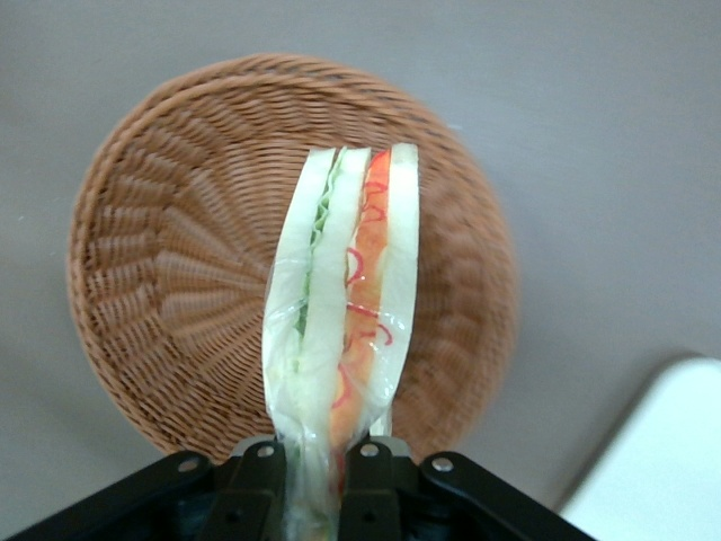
Q1. Of the sandwich at pixel (x=344, y=306) and the basket at pixel (x=170, y=272), which is a longer way from the camera?
A1. the basket

Q2. Which of the spot at (x=626, y=409) and the spot at (x=308, y=114) is at the greater distance from the camera?
A2. the spot at (x=626, y=409)

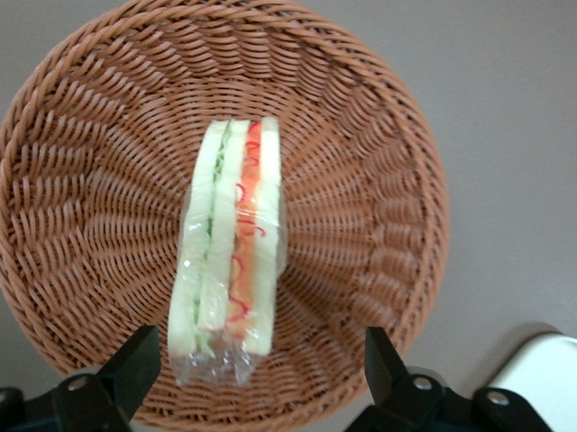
Q3. Of the spot at (x=340, y=149) and the cream-beige tray at pixel (x=545, y=378), which is a longer way from the camera?
A3. the cream-beige tray at pixel (x=545, y=378)

Q4. Which of the round reddish-brown wicker basket at pixel (x=90, y=180) and the spot at (x=65, y=395) is at the greater distance from the camera?
A4. the round reddish-brown wicker basket at pixel (x=90, y=180)

